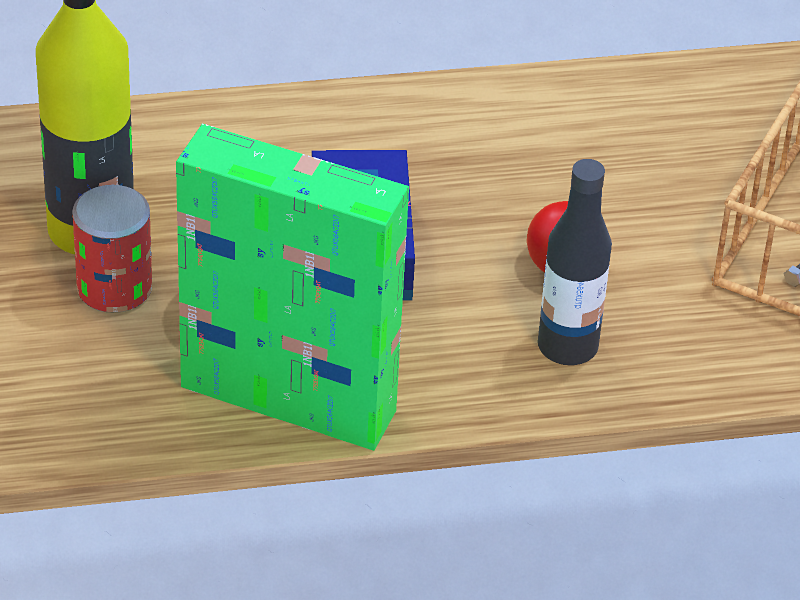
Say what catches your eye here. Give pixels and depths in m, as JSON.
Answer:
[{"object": "box", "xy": [290, 284], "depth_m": 2.561}, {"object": "can", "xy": [112, 248], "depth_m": 2.719}]

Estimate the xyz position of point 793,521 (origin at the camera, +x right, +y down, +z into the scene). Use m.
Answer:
(0.530, 0.298, 3.831)

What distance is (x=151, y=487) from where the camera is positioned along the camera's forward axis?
8.687 feet

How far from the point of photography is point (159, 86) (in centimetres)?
439.9

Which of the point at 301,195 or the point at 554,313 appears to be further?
the point at 554,313

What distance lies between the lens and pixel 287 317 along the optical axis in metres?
2.593

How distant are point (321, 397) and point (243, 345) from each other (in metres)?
0.087

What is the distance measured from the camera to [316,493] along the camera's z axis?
3833 millimetres

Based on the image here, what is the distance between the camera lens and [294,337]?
2608 mm

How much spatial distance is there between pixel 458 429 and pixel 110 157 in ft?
1.408

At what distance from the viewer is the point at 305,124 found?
9.812 feet

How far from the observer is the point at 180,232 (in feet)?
8.436

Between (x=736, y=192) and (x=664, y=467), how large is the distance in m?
1.165

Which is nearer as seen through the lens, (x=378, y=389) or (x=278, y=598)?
(x=378, y=389)

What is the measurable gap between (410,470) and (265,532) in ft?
3.657

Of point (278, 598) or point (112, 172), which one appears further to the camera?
point (278, 598)

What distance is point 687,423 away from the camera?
271.5 centimetres

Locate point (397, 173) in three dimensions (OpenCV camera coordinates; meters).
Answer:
(-0.003, -0.127, 2.855)
